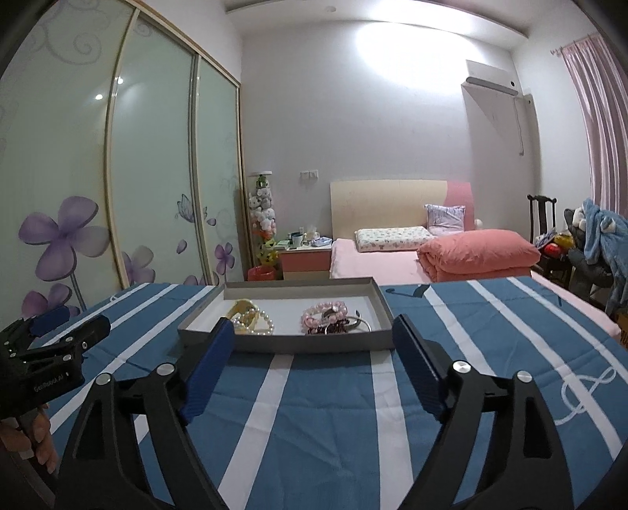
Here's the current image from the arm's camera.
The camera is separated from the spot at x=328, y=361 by 29cm.
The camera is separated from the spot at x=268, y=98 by 211cm.
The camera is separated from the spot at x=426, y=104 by 193cm.
